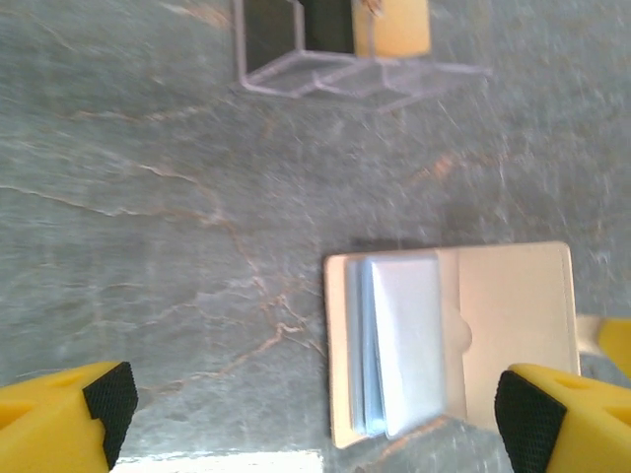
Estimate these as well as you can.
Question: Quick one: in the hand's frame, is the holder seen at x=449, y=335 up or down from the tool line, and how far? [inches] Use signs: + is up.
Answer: -3.5

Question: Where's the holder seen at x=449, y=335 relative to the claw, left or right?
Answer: right

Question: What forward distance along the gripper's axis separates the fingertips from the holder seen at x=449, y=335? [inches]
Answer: 4.9

